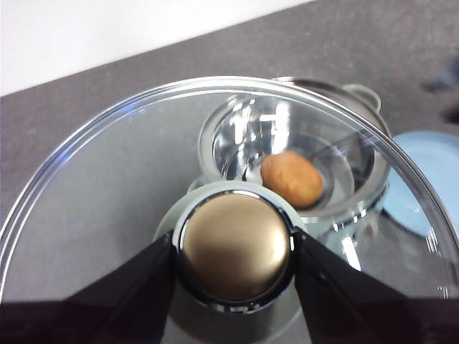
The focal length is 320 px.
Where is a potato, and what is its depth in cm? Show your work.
Location: (289, 173)
Endpoints: (266, 157), (319, 197)
Apparent size = √((319 − 266)² + (197 − 157)²) = 66 px
Real size ≈ 8.9 cm
Depth = focal length × real size / apparent size = 320 × 8.9 / 66 = 43.2 cm
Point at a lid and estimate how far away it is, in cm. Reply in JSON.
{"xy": [93, 206], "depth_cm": 52.0}
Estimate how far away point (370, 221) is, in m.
0.38
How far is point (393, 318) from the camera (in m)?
0.06
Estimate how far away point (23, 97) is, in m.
0.74
